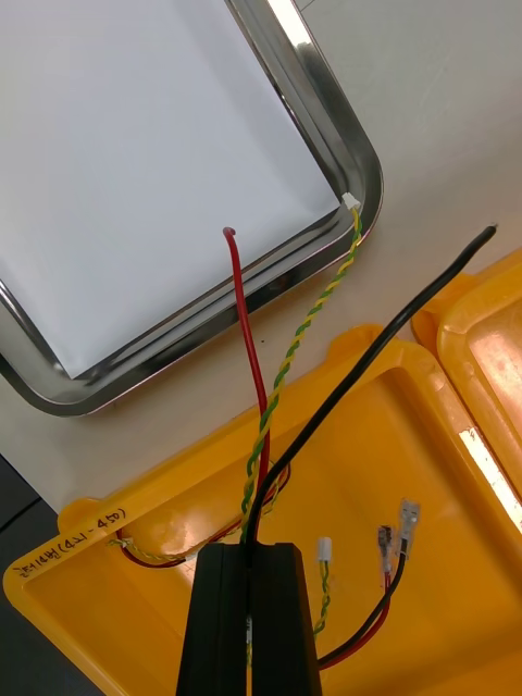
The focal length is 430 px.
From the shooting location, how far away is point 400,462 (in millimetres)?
308

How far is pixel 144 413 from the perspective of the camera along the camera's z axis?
0.310 meters

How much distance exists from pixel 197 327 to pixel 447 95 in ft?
0.639

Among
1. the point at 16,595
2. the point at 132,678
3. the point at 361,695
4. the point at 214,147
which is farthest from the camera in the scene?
the point at 361,695

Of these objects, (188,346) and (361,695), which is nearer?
(188,346)

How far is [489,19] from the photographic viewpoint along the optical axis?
0.752ft

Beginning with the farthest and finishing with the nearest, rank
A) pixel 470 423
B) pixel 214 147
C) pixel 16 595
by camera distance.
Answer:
1. pixel 16 595
2. pixel 214 147
3. pixel 470 423

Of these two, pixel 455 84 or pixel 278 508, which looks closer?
pixel 455 84

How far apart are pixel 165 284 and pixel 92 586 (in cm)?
23.4

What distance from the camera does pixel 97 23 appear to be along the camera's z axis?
0.773 ft

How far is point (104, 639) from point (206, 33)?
399mm

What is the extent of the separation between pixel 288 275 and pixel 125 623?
29.3 centimetres

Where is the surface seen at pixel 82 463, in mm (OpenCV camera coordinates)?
(-129, 88, 325)

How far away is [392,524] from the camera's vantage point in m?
0.324

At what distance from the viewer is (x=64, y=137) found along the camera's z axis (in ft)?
0.833

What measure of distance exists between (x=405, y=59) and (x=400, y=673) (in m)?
0.464

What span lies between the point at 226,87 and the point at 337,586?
1.198 ft

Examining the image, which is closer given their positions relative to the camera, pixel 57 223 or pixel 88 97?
pixel 88 97

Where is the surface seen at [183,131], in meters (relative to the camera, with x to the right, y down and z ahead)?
(-0.040, -0.127, 0.250)

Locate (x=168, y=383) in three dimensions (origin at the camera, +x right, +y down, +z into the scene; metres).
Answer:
(-0.059, 0.025, 0.302)

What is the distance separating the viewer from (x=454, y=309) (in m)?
0.208

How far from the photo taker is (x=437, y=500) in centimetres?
31.5

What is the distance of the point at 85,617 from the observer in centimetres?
30.2
